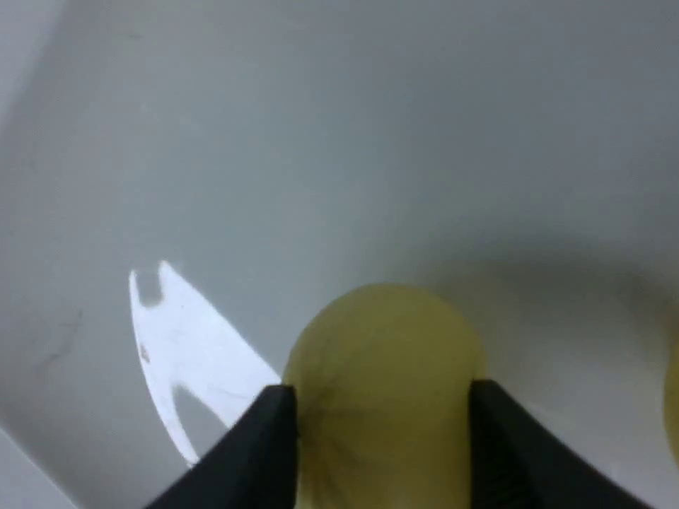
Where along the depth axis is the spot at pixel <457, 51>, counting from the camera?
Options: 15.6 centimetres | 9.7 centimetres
15.6 centimetres
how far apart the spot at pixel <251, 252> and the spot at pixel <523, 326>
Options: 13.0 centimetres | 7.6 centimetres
7.6 centimetres
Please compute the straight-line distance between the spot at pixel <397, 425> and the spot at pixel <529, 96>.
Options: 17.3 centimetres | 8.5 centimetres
8.5 centimetres
